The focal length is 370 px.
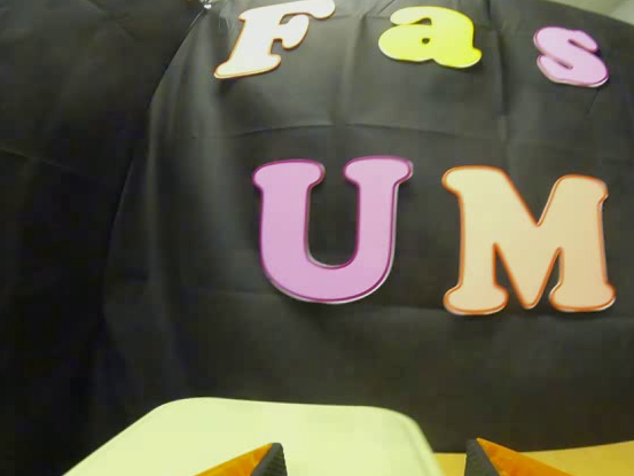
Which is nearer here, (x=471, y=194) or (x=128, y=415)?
(x=471, y=194)

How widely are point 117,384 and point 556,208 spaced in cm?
105.2

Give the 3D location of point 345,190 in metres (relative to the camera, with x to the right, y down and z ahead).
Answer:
(0.050, -0.098, 0.666)

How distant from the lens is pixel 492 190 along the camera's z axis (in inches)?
23.55

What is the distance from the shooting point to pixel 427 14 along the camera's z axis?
2.321 feet

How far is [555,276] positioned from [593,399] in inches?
12.18

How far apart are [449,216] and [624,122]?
49.5 centimetres

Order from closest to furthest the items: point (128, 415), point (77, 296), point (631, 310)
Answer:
point (631, 310), point (77, 296), point (128, 415)

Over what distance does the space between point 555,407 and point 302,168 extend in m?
0.73

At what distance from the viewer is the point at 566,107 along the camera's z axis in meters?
0.60

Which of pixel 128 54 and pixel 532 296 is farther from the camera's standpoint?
pixel 128 54

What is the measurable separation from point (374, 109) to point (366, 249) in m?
0.32

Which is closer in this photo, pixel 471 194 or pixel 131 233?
pixel 471 194

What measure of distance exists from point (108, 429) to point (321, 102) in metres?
0.96

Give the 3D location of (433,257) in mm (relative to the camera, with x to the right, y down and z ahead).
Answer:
(202, 36, 611)

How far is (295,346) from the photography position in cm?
66.9

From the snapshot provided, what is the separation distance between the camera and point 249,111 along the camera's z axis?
2.443 ft

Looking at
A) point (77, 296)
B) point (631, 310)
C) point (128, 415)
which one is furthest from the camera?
point (128, 415)

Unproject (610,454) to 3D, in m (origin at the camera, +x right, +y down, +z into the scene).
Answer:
(0.554, 0.466, 0.413)

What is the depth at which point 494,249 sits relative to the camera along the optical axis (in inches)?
22.99

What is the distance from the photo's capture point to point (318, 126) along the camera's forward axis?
0.70m

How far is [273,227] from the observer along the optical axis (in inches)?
27.29

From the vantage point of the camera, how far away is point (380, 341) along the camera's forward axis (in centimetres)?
62.4
